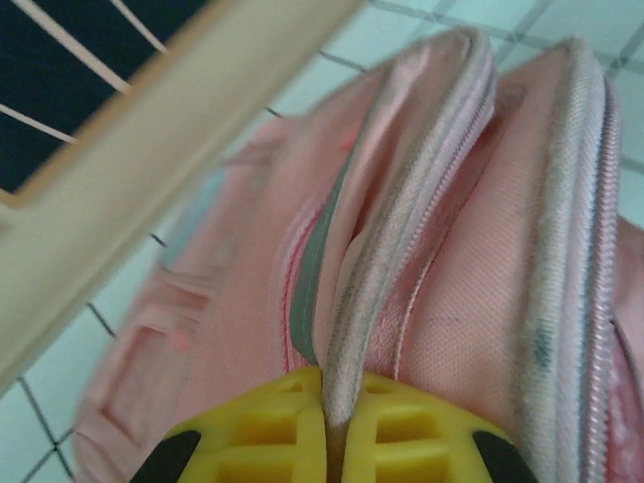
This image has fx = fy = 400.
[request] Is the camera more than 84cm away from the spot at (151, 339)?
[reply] no
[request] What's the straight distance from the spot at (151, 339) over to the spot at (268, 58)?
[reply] 35.3cm
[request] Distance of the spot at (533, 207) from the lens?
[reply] 8.8cm
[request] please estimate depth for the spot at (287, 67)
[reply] 50.6cm
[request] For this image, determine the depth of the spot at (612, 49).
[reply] 37.1cm
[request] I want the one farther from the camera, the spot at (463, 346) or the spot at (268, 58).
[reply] the spot at (268, 58)
